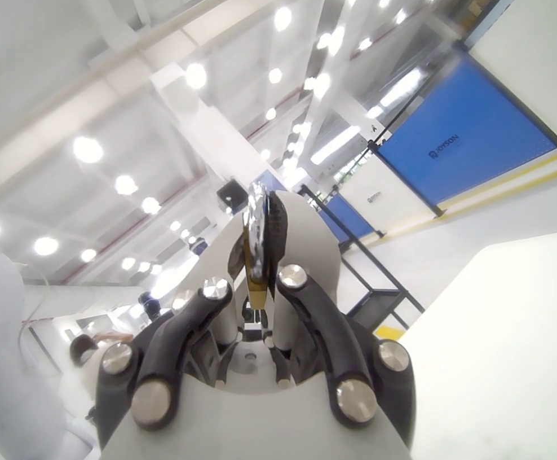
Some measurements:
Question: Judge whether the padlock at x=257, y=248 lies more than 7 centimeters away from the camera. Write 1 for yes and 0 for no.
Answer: 1

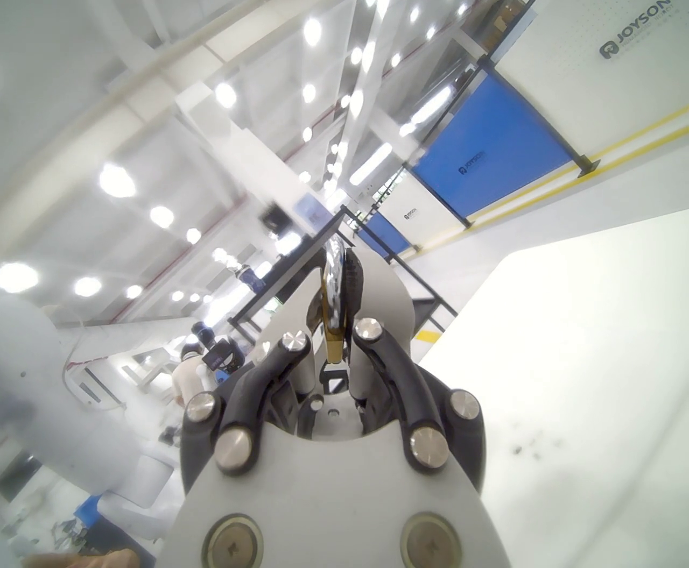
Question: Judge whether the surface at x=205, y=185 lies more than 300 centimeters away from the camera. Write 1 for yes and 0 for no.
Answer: 1

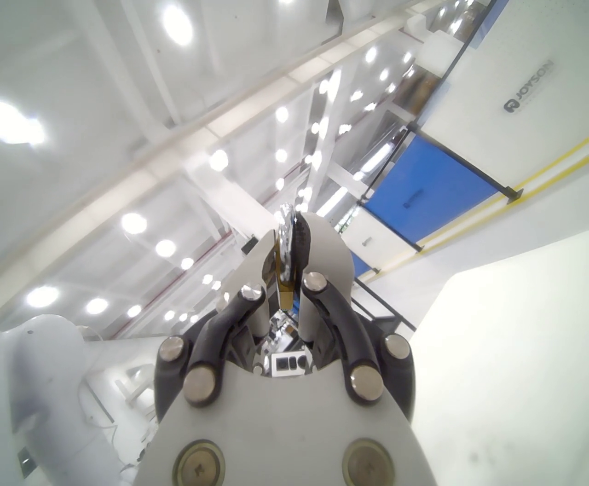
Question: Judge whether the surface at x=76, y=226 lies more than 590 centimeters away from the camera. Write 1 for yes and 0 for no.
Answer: 0

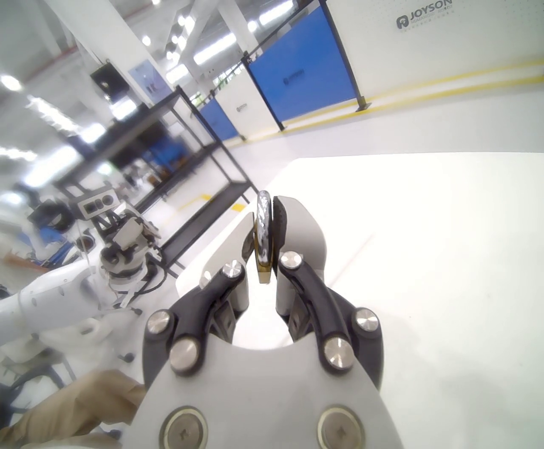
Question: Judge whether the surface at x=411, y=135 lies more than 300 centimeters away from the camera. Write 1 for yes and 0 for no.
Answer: 0

